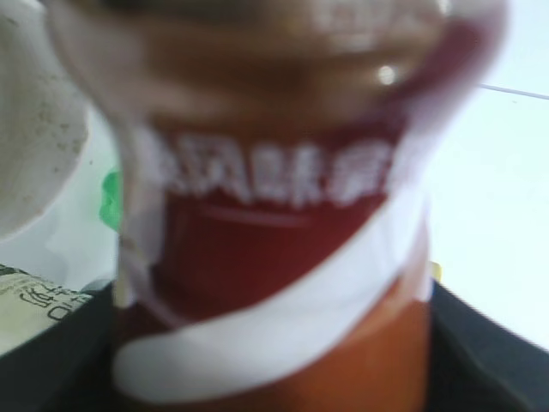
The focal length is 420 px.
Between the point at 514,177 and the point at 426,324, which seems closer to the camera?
the point at 426,324

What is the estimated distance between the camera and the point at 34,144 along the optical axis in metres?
0.150

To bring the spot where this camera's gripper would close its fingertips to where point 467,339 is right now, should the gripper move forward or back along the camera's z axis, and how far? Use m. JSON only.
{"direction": "back", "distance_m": 0.047}

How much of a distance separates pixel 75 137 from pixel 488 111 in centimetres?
49.7

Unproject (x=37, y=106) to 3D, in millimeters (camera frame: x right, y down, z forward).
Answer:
(-84, -30, 149)

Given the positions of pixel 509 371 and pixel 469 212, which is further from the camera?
pixel 469 212

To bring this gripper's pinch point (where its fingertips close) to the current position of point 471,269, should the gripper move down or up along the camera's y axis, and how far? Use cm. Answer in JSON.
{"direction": "down", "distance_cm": 6.8}

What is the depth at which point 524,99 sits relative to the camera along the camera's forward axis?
0.513 m

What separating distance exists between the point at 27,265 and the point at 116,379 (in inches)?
7.95

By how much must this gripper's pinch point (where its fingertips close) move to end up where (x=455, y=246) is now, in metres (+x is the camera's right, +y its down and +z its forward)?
(0.216, 0.042, 0.386)

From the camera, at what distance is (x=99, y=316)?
0.272 ft

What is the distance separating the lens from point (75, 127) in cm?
15.1

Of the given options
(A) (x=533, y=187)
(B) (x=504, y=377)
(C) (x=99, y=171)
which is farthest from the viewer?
(A) (x=533, y=187)

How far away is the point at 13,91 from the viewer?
0.147 meters

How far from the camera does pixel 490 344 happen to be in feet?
0.237

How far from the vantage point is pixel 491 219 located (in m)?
0.506

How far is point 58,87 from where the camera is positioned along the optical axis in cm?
14.4

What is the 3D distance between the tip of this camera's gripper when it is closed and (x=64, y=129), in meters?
0.093

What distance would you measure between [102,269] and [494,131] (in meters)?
0.460

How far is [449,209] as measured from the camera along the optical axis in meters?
0.512

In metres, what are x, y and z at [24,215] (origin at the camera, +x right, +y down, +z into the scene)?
(-0.081, 0.008, 0.136)

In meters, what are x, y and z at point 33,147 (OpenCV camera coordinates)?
(-0.086, -0.015, 0.150)

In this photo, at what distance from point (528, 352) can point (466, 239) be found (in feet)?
1.562

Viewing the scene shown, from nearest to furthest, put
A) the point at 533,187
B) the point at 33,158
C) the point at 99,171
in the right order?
the point at 33,158 < the point at 99,171 < the point at 533,187

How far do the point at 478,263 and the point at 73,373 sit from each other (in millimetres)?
518

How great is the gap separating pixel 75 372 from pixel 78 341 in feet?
0.036
